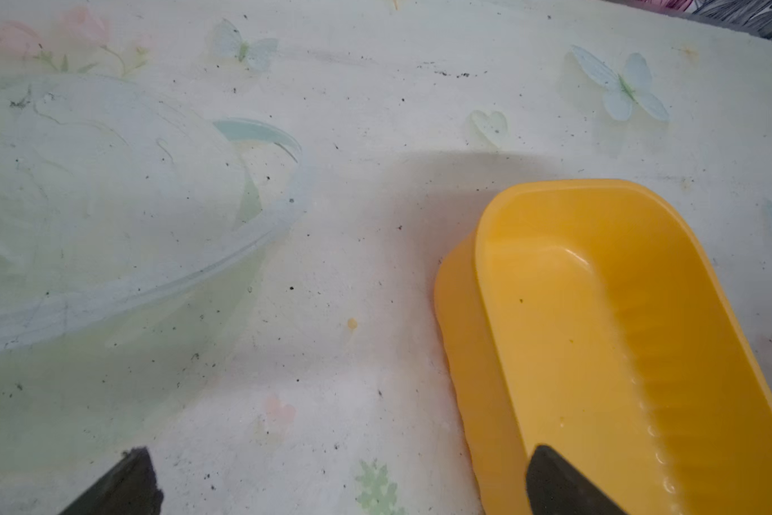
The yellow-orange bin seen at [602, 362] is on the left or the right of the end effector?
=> right
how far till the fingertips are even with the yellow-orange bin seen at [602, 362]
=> 14.6 centimeters
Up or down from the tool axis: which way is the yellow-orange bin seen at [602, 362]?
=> down
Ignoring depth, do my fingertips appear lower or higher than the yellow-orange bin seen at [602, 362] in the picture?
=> lower
